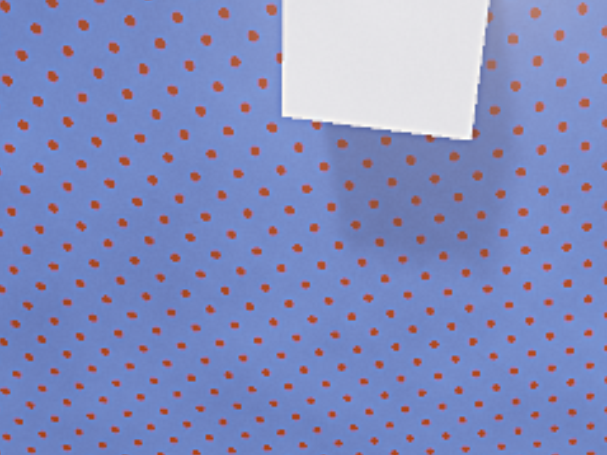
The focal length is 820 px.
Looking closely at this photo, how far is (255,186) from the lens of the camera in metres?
0.24

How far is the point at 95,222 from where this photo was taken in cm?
25.1

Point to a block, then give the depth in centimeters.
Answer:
[384,16], 17.1 centimeters

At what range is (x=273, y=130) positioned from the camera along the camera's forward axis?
22.9 centimetres

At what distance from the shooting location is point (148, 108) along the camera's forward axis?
9.20 inches

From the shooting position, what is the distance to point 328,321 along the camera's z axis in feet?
0.82

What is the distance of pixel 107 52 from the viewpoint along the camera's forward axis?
0.753ft
